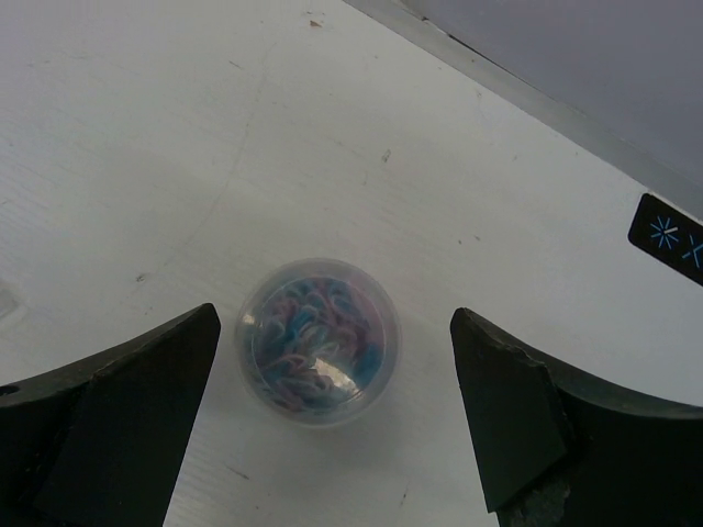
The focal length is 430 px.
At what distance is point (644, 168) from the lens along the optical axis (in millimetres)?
263

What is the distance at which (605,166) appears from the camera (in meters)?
0.248

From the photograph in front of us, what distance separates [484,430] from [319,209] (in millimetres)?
132

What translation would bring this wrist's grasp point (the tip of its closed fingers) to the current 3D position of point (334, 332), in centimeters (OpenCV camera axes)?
(0.0, 0.5, 0.3)

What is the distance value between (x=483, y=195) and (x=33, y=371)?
0.741ft

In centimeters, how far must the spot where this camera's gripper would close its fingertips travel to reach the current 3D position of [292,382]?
2.7

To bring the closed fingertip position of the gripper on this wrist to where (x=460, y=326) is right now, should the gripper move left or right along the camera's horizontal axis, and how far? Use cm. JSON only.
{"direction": "right", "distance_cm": 4.3}

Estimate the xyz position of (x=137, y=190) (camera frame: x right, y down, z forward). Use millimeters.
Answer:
(-99, -37, 197)

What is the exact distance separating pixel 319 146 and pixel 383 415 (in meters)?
0.135

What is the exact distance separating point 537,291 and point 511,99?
11.4 cm

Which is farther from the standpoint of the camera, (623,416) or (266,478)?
(266,478)

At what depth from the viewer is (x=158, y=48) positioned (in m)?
0.210

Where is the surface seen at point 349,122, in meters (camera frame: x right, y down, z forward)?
(-0.001, -0.076, 0.222)

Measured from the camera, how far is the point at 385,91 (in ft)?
0.750

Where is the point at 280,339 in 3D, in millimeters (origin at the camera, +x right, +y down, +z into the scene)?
(-25, 25, 152)

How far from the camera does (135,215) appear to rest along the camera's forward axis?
0.195m

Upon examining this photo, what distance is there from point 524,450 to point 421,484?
12.7 cm

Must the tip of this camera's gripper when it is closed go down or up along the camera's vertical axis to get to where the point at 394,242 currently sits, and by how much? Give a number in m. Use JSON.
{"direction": "up", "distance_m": 0.030}

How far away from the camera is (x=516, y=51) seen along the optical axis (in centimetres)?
25.7

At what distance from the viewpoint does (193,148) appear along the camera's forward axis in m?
0.205

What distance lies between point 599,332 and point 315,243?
0.159 m

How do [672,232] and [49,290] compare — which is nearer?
[49,290]

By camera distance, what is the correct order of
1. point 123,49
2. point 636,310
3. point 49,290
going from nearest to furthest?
point 49,290, point 123,49, point 636,310

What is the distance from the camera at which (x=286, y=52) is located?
222mm

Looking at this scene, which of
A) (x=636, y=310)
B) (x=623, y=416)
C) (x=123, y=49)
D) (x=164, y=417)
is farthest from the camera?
(x=636, y=310)

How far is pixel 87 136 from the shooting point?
0.647 feet
